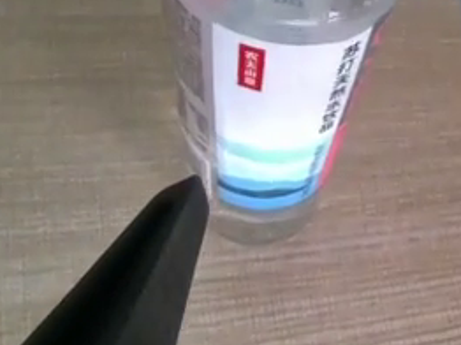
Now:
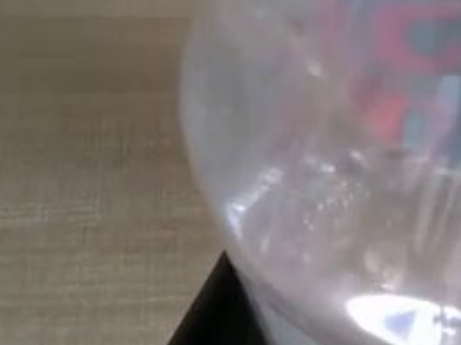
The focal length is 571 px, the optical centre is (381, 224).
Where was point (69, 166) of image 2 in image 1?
out of view
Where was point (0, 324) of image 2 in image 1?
out of view
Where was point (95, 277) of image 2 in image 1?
[6, 53]
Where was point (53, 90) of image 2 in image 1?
out of view
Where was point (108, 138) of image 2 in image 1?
out of view
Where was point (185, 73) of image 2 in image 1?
out of view
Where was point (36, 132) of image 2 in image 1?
out of view
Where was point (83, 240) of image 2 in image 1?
out of view
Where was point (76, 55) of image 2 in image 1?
out of view
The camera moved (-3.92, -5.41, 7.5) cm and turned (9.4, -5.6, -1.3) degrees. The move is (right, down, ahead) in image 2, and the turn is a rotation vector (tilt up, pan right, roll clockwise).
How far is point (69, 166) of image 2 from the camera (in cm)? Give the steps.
Same point in image 1: out of view, so can't triangulate
Depth by eye ~ 21.4 cm
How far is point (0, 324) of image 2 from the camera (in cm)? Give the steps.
Same point in image 1: out of view, so can't triangulate
Depth by eye ~ 18.4 cm
